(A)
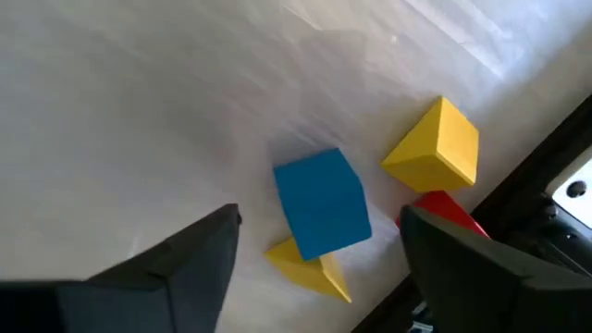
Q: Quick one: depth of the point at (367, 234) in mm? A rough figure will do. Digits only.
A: 124
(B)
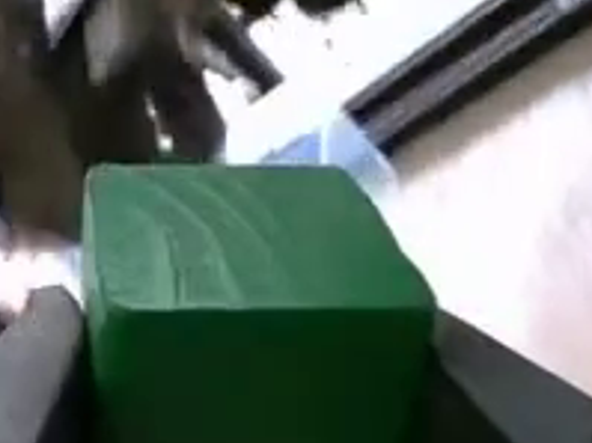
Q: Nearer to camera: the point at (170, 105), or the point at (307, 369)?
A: point at (307, 369)
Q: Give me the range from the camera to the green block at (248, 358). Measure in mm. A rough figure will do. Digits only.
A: 85
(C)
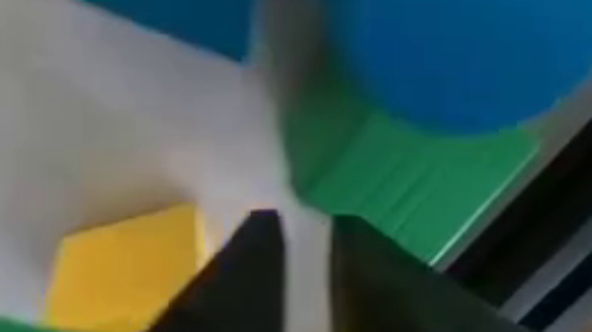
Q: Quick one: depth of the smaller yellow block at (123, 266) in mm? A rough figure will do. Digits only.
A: 141
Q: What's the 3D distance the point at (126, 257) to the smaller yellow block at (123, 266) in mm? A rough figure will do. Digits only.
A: 3
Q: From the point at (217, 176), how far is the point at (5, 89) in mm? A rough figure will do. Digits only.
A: 50
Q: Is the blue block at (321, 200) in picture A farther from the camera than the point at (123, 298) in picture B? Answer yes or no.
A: yes
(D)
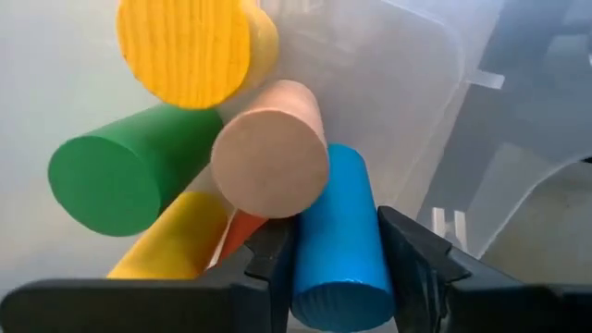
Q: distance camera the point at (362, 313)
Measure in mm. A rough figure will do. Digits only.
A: 78
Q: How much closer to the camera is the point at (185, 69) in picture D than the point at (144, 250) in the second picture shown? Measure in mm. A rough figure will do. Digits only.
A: 22
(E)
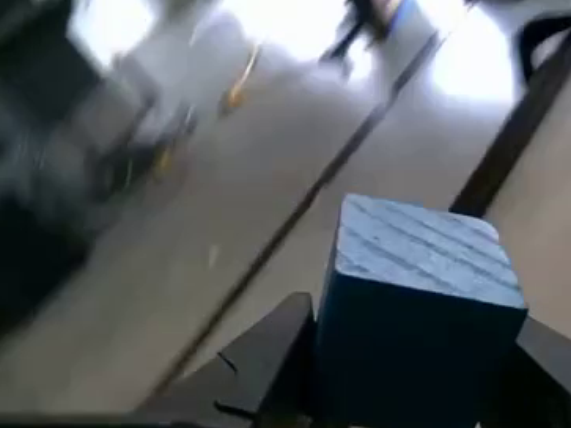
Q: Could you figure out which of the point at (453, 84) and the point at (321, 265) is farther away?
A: point at (453, 84)
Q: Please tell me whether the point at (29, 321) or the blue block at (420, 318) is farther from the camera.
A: point at (29, 321)
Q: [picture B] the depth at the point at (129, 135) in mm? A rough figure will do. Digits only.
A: 202
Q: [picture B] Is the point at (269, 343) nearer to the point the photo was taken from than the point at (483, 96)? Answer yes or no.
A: yes
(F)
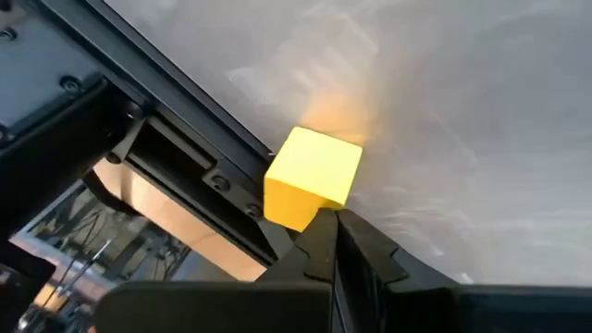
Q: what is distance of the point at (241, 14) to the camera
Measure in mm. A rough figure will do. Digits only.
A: 100
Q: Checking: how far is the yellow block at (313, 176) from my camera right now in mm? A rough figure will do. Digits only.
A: 110
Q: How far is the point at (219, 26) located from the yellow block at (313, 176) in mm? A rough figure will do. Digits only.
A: 63
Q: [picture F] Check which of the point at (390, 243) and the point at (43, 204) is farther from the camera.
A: point at (43, 204)
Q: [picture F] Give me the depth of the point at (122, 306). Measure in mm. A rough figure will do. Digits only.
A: 36
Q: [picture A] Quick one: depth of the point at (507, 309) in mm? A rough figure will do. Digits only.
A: 63
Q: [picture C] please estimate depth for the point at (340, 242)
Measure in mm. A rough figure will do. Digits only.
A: 101
